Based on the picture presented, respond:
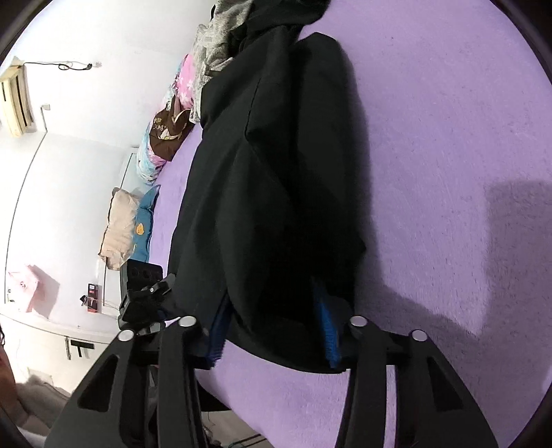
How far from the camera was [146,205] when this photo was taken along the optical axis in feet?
4.13

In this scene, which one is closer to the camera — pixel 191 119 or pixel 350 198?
pixel 350 198

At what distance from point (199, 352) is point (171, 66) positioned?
1.49 meters

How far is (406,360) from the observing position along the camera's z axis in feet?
0.18

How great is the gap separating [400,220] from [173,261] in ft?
0.78

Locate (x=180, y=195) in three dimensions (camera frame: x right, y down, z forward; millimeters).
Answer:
(-340, -133, 724)

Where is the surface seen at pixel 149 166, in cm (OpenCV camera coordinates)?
(-90.8, -48.2, 132.7)

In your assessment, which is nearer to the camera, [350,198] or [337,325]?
[337,325]

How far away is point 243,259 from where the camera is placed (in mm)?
99

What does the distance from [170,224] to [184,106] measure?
569mm

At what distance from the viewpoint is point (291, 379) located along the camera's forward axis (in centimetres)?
14.6

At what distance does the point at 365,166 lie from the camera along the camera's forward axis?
0.13 metres

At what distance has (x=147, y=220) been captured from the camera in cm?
125.0

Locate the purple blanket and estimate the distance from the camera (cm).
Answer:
(449, 172), 8.0 cm

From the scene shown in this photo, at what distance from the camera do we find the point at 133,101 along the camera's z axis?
3.648ft

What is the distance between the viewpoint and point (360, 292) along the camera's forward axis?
117 mm

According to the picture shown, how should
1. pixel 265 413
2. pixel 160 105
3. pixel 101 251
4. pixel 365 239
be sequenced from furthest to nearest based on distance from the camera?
pixel 101 251 > pixel 160 105 > pixel 265 413 > pixel 365 239

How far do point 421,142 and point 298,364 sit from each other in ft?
0.46
